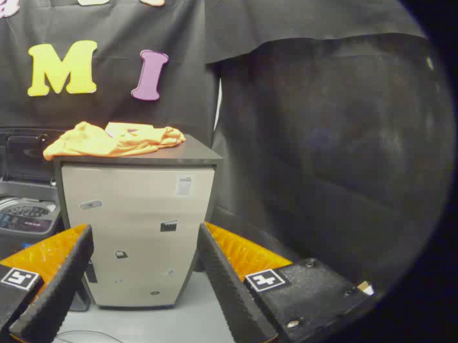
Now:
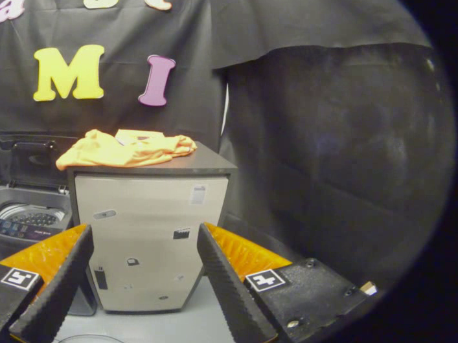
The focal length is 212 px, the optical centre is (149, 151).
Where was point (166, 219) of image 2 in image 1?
[153, 210]
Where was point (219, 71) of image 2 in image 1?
[212, 66]
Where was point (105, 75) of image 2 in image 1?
[98, 70]
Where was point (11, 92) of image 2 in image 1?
[7, 87]
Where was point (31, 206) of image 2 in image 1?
[24, 199]
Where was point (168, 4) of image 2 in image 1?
[161, 0]
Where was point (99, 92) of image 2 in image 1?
[92, 87]
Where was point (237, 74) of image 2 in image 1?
[230, 68]
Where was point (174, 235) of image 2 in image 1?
[161, 227]
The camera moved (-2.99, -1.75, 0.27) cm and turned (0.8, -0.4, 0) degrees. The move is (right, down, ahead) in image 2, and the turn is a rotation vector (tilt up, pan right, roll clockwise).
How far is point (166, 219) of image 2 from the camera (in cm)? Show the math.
Same point in image 1: (153, 210)
Lens distortion: too large to triangulate
Depth by eye ≈ 50.3 cm
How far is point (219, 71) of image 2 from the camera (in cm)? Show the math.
Same point in image 1: (212, 66)
Lens distortion: too large to triangulate
Depth by eye ≈ 100.4 cm
